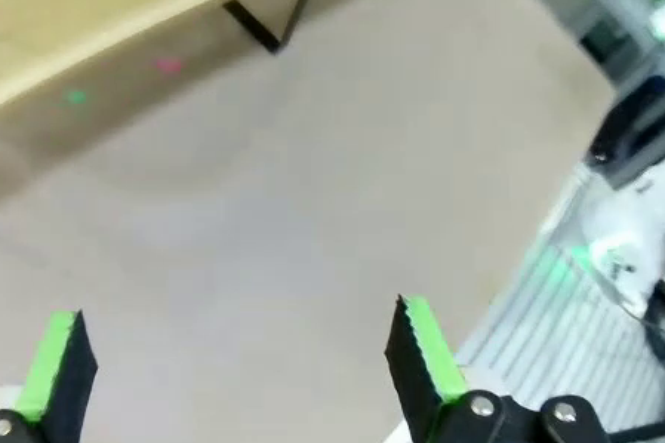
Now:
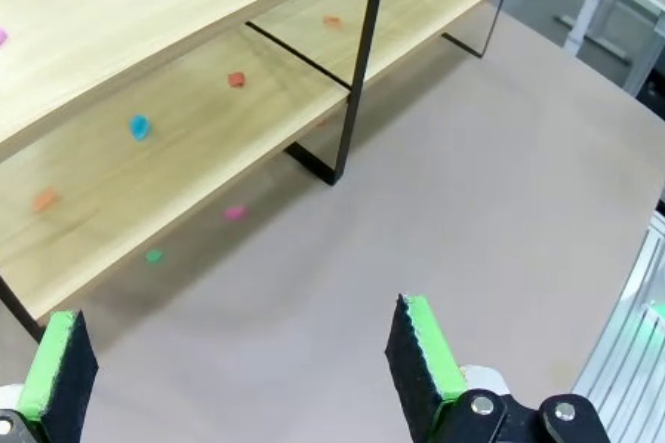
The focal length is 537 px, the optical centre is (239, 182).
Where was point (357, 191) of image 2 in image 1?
[300, 67]
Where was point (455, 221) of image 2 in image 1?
[396, 114]
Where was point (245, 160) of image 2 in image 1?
out of view
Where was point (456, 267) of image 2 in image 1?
[393, 159]
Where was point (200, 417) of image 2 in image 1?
[112, 278]
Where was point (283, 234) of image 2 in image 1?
[218, 94]
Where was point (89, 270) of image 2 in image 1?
[15, 85]
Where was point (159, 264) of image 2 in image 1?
[80, 107]
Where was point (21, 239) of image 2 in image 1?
out of view
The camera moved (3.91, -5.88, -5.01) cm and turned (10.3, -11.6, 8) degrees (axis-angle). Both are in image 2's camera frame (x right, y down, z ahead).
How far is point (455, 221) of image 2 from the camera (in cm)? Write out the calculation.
In image 1: (396, 114)
Lens distortion: too large to triangulate
Depth by eye ≈ 65.8 cm
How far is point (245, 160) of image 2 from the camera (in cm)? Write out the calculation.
In image 1: out of view, so can't triangulate
Depth by eye ≈ 50.9 cm
